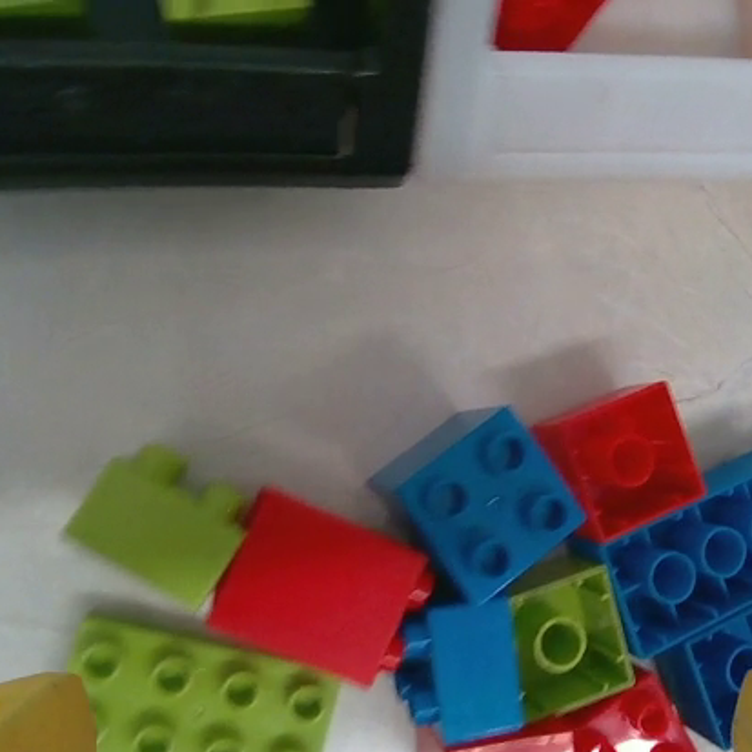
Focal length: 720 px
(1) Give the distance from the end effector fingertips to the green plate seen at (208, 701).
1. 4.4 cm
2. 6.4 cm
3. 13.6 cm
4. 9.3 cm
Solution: 4.
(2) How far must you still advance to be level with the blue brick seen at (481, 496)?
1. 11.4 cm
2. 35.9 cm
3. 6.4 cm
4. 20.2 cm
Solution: 3.
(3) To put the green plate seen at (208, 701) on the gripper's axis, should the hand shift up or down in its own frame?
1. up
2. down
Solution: 2.
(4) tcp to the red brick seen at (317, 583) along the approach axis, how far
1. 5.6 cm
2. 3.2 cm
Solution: 1.
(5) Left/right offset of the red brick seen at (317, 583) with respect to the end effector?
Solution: Left by 2.0 cm.
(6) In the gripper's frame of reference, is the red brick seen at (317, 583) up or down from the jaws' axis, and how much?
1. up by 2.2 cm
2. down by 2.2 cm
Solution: 2.
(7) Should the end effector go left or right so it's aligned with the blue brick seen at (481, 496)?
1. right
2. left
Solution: 1.
